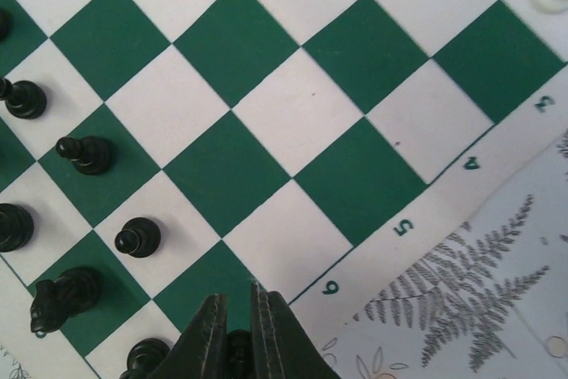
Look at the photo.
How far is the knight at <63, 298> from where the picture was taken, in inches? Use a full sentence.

The knight at <63, 298> appears at a camera distance of 4.7 in.

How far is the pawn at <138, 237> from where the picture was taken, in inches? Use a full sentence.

The pawn at <138, 237> appears at a camera distance of 4.7 in.

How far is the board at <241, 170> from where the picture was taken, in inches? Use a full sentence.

The board at <241, 170> appears at a camera distance of 5.4 in.

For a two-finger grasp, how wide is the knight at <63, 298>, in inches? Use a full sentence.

The knight at <63, 298> measures 0.6 in across.

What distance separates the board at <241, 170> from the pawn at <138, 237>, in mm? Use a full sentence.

Measured in 3D, the distance from the board at <241, 170> to the pawn at <138, 237> is 47 mm.

